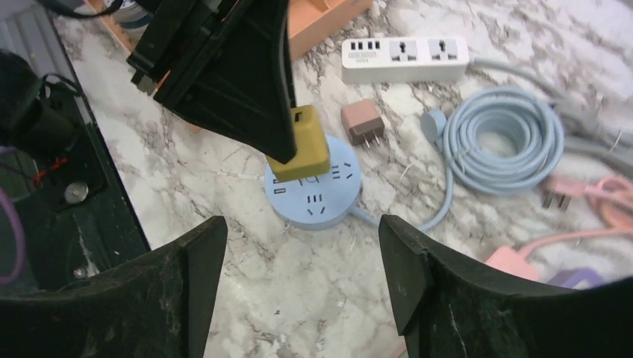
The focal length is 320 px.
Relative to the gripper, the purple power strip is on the right.
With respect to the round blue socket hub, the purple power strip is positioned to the right in the frame.
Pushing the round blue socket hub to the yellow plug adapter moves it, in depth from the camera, closer
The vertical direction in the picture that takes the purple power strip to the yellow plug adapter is up.
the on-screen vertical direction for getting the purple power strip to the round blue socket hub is up
